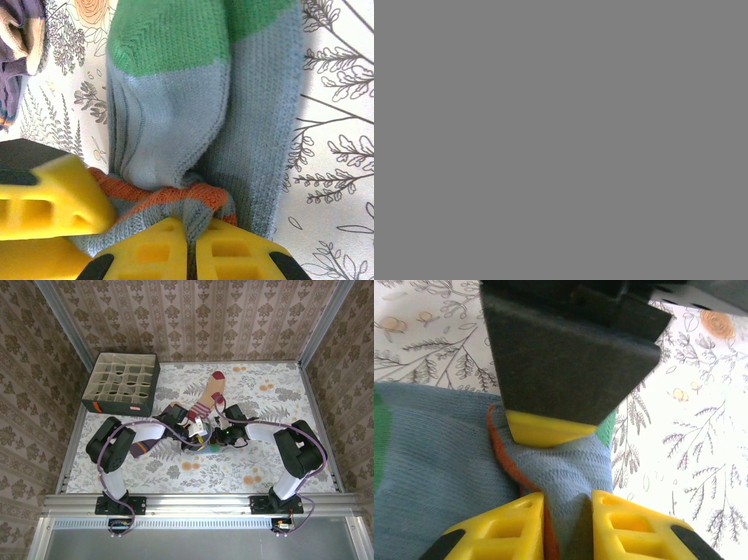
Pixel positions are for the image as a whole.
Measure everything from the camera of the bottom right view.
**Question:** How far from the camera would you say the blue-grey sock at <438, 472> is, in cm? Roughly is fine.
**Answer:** Around 11 cm.

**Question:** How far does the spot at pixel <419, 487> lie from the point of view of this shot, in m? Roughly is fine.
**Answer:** I'd estimate 0.11 m.

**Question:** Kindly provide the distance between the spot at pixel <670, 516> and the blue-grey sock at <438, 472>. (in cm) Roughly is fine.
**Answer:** About 14 cm apart.

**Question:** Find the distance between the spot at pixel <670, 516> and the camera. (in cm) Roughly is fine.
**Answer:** Approximately 14 cm.

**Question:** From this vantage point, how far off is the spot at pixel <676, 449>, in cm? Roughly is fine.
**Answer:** It's about 16 cm away.

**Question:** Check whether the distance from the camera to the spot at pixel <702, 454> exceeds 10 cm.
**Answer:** Yes

